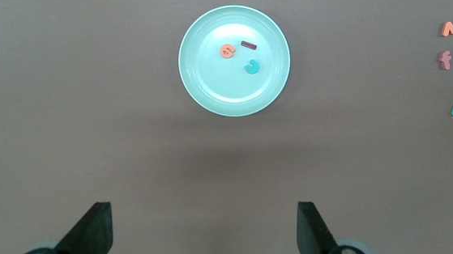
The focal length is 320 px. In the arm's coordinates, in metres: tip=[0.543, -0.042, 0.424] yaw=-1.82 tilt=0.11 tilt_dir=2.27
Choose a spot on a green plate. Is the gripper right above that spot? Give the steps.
Green plate: at (218, 82)
Where the gripper would land: (234, 83)
Offset right in the image ≈ -0.030 m
Offset up in the image ≈ 0.004 m
Image right, in the arm's axes = (cos(yaw), sin(yaw)) = (cos(-1.82), sin(-1.82)) = (-0.247, -0.969)
Image up, in the arm's axes = (-sin(yaw), cos(yaw)) = (0.969, -0.247)
Move = offset right × image right + offset up × image up = -0.030 × (-0.247, -0.969) + 0.004 × (0.969, -0.247) = (0.011, 0.028) m
Target = tip + move = (0.543, -0.042) + (0.011, 0.028) = (0.554, -0.014) m
Distance to move = √(0.011² + 0.028²) = 0.030 m
Lined up (within 0.02 m)? 0.030 ≥ 0.02, so no
